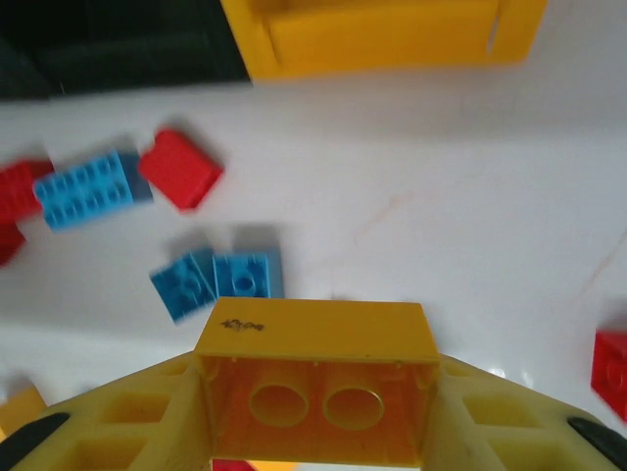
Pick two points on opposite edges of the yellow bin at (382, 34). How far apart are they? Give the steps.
Actual size: about 12.0 cm
Edges: (235, 40), (533, 40)
Size in the image = 533 - 235 = 298 px
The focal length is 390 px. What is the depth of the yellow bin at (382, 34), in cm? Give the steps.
Depth = focal length * actual size / size in the image = 390 * 12.0 / 298 = 15.7 cm
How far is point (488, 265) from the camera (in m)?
0.199
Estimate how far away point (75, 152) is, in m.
0.244
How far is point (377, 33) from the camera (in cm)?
15.8
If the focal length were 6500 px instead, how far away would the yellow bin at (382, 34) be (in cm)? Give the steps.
Depth = focal length * actual size / size in the image = 6500 * 12.0 / 298 = 261.7 cm
